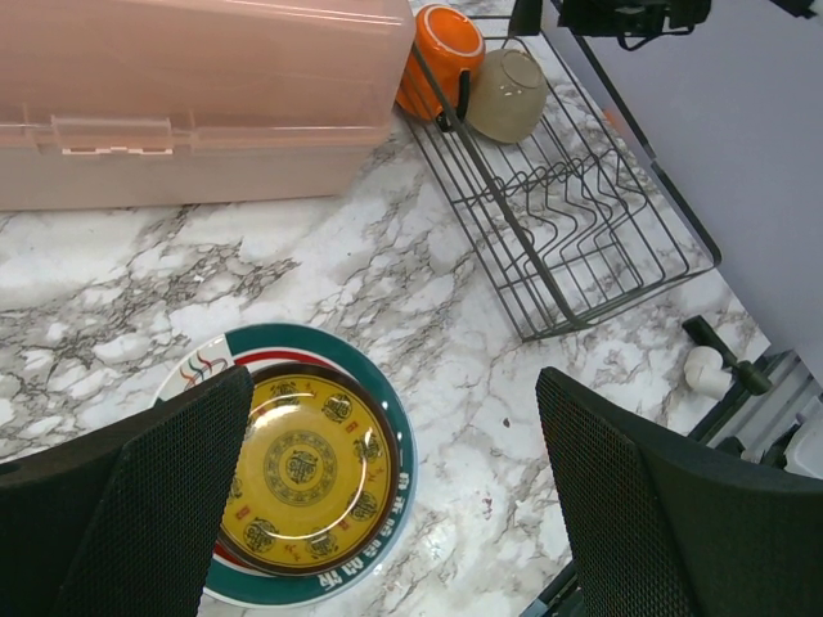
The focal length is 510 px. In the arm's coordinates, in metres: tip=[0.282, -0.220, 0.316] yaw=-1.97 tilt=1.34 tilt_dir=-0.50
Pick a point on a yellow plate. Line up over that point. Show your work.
Yellow plate: pixel (305, 465)
Going straight down, the gripper lands at: (281, 481)
Error right in the image ≈ 0.016 m
Error up in the image ≈ 0.012 m
Image right, in the arm's axes = (cos(yaw), sin(yaw)) = (cos(-1.97), sin(-1.97)) = (-0.389, -0.921)
Image up, in the arm's axes = (-sin(yaw), cos(yaw)) = (0.921, -0.389)
Move = error right × image right + error up × image up = 0.016 × (-0.389, -0.921) + 0.012 × (0.921, -0.389) = (0.005, -0.019) m
Target = tip + move = (0.282, -0.220) + (0.005, -0.019) = (0.287, -0.239) m
Length of the move = √(0.005² + (-0.019)²) = 0.01965 m
Lined up before moving (within 0.02 m)? 0.01965 < 0.02, so yes
